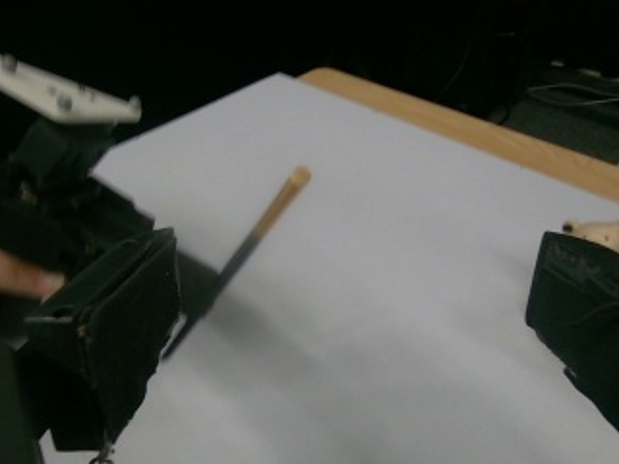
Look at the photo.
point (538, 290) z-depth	0.085 metres.
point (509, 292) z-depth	0.333 metres.
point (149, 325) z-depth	0.078 metres.
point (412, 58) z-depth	1.534 metres.
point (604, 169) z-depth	0.470 metres.
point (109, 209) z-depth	0.249 metres.
